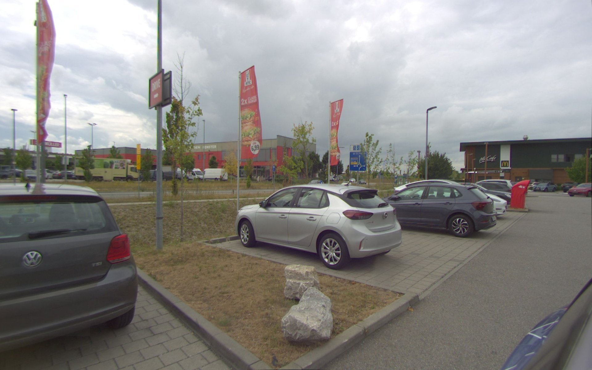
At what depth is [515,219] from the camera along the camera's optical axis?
1185cm

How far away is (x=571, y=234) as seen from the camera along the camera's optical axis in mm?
8520

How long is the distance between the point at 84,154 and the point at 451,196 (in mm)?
43446

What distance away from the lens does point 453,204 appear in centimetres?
857

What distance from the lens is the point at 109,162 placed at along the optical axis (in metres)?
43.7

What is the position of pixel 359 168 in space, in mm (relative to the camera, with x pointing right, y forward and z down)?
(8976, 41042, -1690)

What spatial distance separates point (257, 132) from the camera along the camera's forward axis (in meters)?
14.1

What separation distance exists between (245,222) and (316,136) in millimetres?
10515

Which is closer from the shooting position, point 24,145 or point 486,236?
point 486,236

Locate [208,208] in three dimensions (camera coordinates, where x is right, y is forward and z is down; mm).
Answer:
(-4348, 15919, 1351)

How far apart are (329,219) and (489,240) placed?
4.98 meters

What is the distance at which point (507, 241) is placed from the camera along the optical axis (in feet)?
24.6

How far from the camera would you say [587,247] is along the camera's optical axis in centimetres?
700

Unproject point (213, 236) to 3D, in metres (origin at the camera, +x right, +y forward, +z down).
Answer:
(-3.59, 13.93, 2.43)

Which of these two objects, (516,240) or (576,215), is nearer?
(516,240)

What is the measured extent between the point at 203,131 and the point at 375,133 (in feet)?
127

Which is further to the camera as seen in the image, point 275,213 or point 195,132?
point 195,132

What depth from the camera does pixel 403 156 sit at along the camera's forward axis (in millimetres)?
27840

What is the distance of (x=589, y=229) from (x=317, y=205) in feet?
31.3

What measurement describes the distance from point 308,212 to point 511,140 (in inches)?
2762

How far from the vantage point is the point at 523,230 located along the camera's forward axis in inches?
362

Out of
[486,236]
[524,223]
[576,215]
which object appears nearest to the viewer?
[486,236]

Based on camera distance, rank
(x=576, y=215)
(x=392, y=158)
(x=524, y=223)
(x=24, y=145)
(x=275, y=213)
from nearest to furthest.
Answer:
(x=275, y=213), (x=524, y=223), (x=576, y=215), (x=392, y=158), (x=24, y=145)
